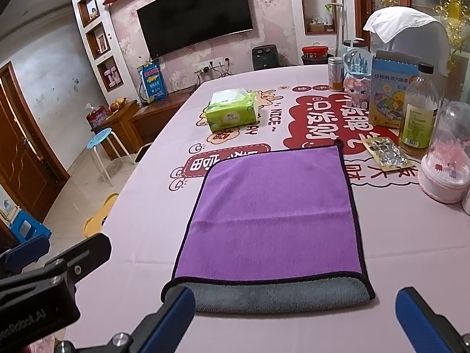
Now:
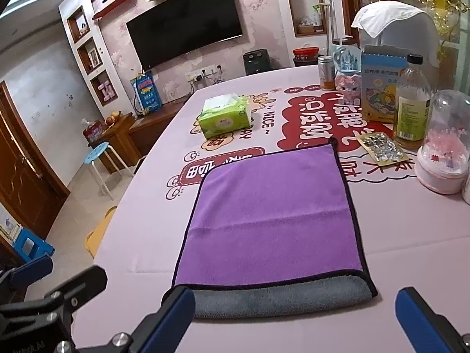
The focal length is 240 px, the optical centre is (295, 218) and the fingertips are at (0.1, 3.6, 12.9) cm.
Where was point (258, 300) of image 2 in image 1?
[258, 296]
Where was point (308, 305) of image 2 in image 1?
[307, 304]
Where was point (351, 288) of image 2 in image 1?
[350, 290]
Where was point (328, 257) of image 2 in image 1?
[329, 258]
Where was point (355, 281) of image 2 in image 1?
[354, 283]
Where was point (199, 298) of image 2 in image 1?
[199, 292]
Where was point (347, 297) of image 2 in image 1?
[345, 298]
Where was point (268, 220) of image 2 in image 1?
[271, 218]
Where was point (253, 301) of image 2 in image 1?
[253, 297]
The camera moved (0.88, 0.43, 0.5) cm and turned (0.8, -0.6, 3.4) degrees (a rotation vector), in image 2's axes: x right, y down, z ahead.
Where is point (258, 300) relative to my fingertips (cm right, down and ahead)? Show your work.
Match in image 1: (258, 296)
Lens distortion: small
Without the rotation = (258, 296) rotated by (-0.8, 0.6, -3.4) degrees = (265, 302)
Shift in x = 265 - 258 = 7 px, too small to triangulate
Estimated depth ≈ 29.7 cm
Right of the camera ≈ -4.8 cm
Down from the camera ≈ 10.6 cm
From the fingertips = (right, down, depth) - fingertips = (-4.8, 10.6, 29.7) - (0.1, 3.6, 12.9) = (-4.9, 7.0, 16.8) cm
Would the fingertips close on that exact spot? no
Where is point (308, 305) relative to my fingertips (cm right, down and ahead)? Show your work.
Match in image 1: (307, 304)
Lens distortion: small
Without the rotation = (307, 304) rotated by (-0.8, 0.6, -3.4) degrees = (315, 307)
Shift in x = 315 - 308 = 7 px, too small to triangulate
Estimated depth ≈ 28.3 cm
Right of the camera ≈ 1.5 cm
Down from the camera ≈ 10.8 cm
From the fingertips = (right, down, depth) - fingertips = (1.5, 10.8, 28.3) - (0.1, 3.6, 12.9) = (1.4, 7.2, 15.4) cm
Would the fingertips close on that exact spot? no
